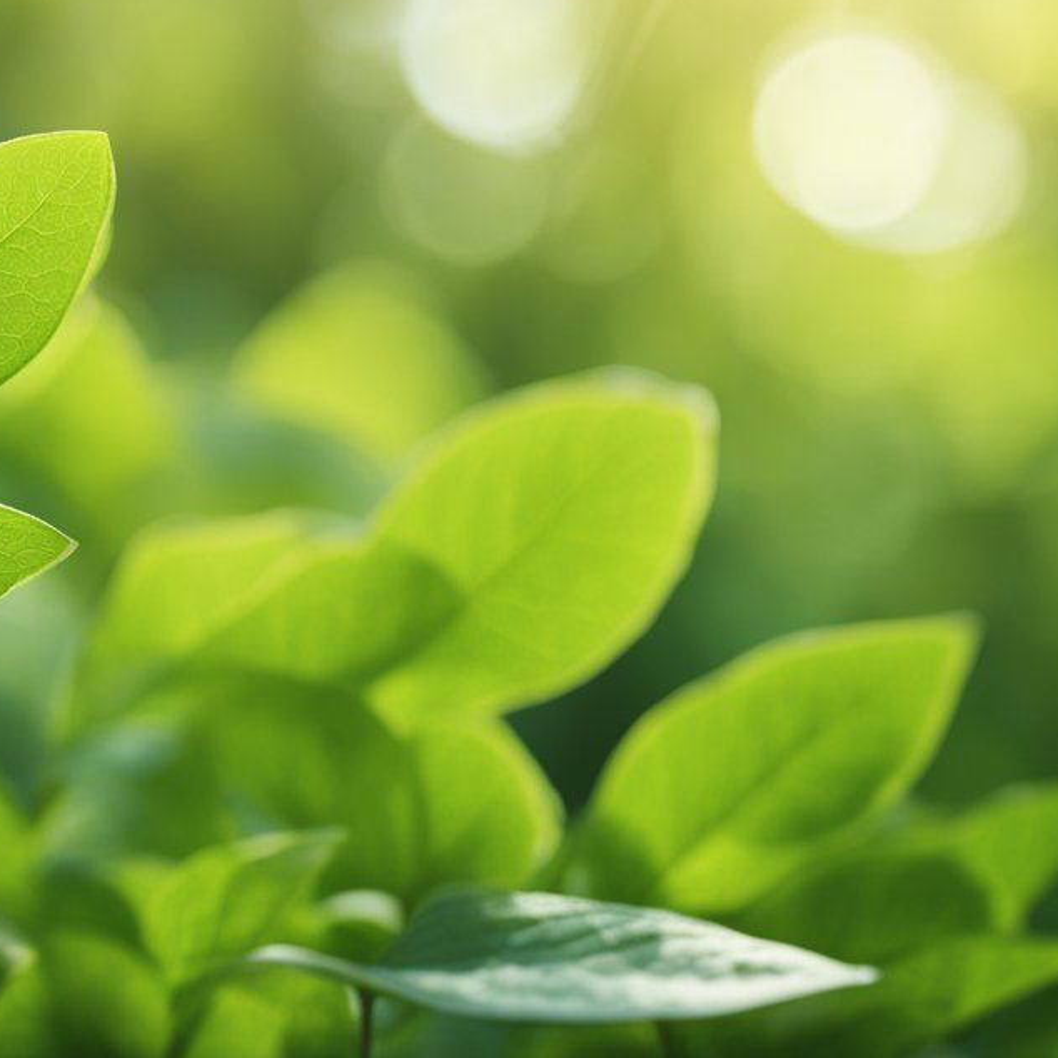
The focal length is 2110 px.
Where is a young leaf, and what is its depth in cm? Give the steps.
Location: (576, 962)
Edge pixels: (254, 953), (873, 975)
Size in the image = √((873 − 254)² + (975 − 953)²) = 619 px
True size ≈ 6.0 cm
Depth = focal length × true size / size in the image = 2110 × 6.0 / 619 = 20.5 cm
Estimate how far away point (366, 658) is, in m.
0.267
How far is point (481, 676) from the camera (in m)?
0.266
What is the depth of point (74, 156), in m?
0.205
